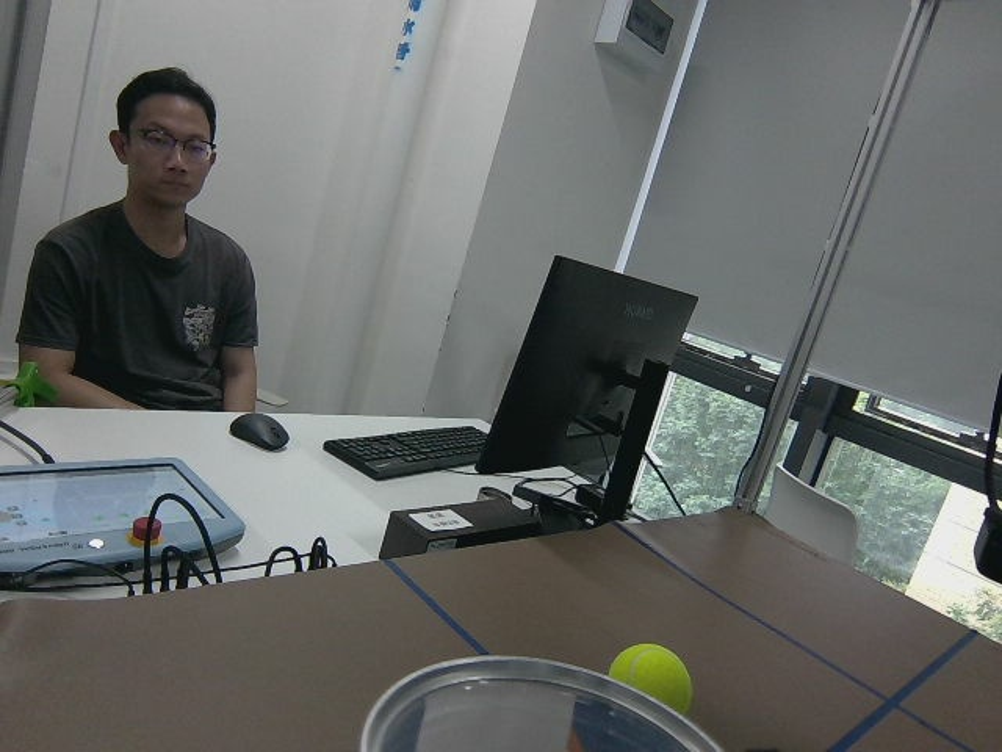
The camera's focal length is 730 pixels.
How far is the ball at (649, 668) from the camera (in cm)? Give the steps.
True size ≈ 6.3 cm
Opposite edges: (620, 653), (692, 690)
Apparent size = √((692 − 620)² + (690 − 653)²) = 81 px
Distance = focal length × true size ÷ apparent size = 730 × 6.3 ÷ 81 = 56.8 cm
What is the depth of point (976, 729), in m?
0.77
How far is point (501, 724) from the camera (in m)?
0.54
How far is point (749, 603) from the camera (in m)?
0.91
